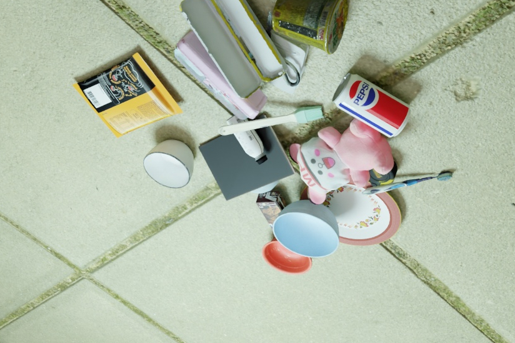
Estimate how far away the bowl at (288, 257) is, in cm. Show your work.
Opposite edges: (264, 246), (308, 270)
Actual size across the view ≈ 12.6 cm
Apparent size = √((308 − 264)² + (270 − 246)²) = 50 px
Focal length ≈ 570 px
Distance from the camera = focal length × actual size ÷ apparent size = 570 × 12.6 ÷ 50 = 143.6 cm
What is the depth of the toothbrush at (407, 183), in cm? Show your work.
Opposite edges: (363, 191), (452, 174)
Actual size across the view ≈ 18.7 cm
Apparent size = √((452 − 363)² + (191 − 174)²) = 91 px
Distance from the camera = focal length × actual size ÷ apparent size = 570 × 18.7 ÷ 91 = 117.1 cm
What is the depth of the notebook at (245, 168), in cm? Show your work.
Opposite edges: (212, 175), (281, 145)
Actual size across the view ≈ 16.4 cm
Apparent size = √((281 − 212)² + (175 − 145)²) = 75 px
Distance from the camera = focal length × actual size ÷ apparent size = 570 × 16.4 ÷ 75 = 124.6 cm
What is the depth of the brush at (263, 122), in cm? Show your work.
Opposite edges: (220, 128), (323, 111)
Actual size across the view ≈ 21.2 cm
Apparent size = √((323 − 220)² + (128 − 111)²) = 104 px
Distance from the camera = focal length × actual size ÷ apparent size = 570 × 21.2 ÷ 104 = 116.2 cm
